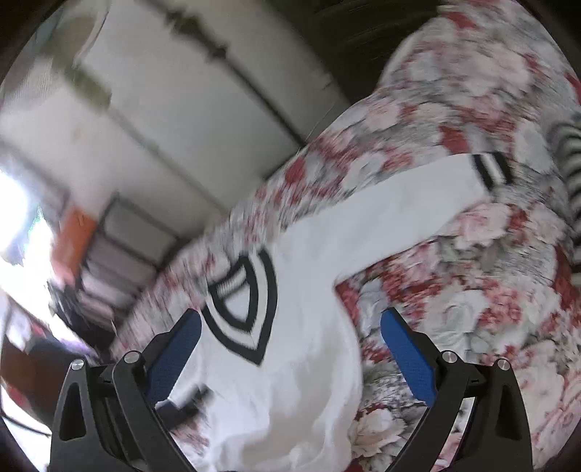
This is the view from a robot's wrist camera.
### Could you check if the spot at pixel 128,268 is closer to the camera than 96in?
yep

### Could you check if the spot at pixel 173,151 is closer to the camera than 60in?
yep

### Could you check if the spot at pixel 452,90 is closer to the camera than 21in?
yep

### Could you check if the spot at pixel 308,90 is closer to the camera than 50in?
yep

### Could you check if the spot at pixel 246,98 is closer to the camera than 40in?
yep

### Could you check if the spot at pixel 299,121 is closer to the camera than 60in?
yep

